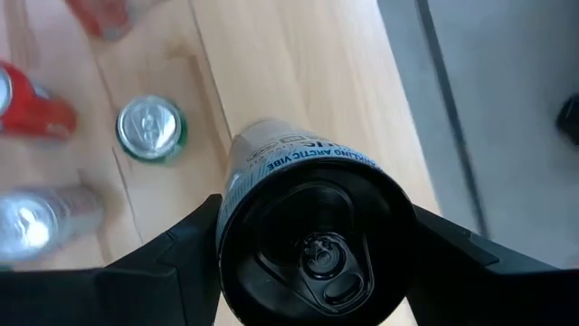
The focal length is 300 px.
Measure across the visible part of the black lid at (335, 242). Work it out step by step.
Real size ≈ 5.5 cm
Edges: (221, 242), (415, 242)
Size in pixels = 415 - 221 = 194 px
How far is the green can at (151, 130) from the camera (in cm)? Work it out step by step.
Real size ≈ 6.2 cm
Edges: (151, 95), (151, 162)
Size in pixels = 162 - 95 = 67 px
Depth = focal length × real size / size in pixels = 300 × 6.2 / 67 = 27.8 cm
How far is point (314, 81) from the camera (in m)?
0.293
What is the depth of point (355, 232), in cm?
8.0
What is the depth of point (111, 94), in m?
0.368
